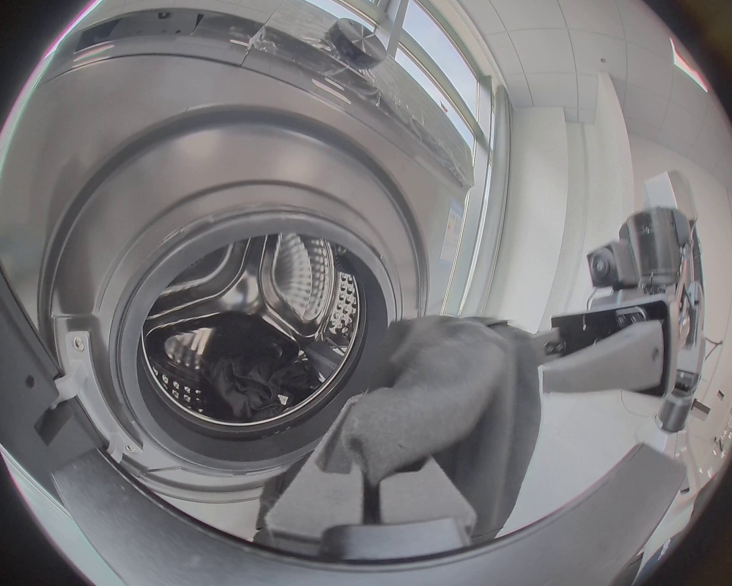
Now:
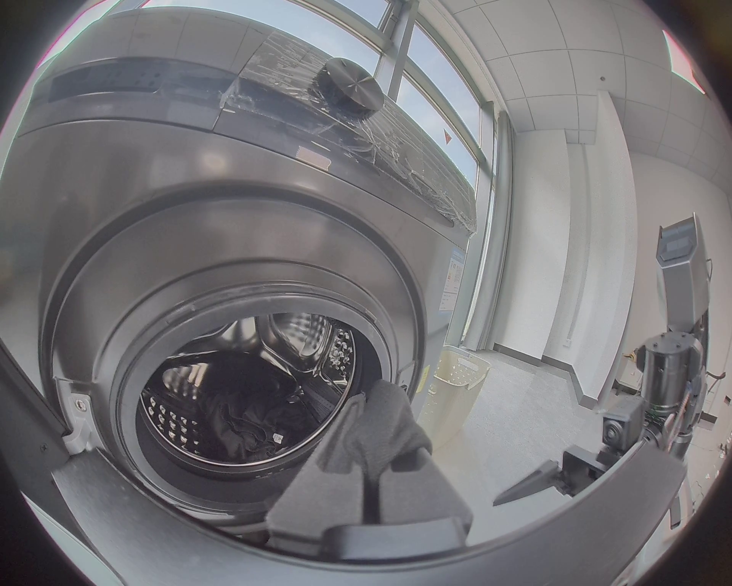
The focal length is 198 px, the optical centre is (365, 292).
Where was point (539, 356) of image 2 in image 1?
[534, 332]
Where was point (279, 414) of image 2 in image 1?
[283, 375]
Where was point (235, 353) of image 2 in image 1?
[238, 314]
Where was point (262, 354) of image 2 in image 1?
[265, 317]
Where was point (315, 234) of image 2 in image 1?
[326, 164]
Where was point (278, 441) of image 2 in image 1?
[283, 402]
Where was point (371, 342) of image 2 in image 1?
[377, 278]
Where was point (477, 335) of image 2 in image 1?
[474, 306]
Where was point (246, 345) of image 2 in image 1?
[248, 307]
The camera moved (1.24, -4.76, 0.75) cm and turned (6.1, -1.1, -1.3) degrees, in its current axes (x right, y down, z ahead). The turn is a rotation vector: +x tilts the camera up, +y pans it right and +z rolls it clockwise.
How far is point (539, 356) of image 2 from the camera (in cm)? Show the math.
In image 1: (534, 332)
Lens distortion: too large to triangulate
Depth by eye ~ 164.9 cm
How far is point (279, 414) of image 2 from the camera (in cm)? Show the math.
In image 1: (283, 375)
Lens distortion: too large to triangulate
Depth by eye ~ 36.3 cm
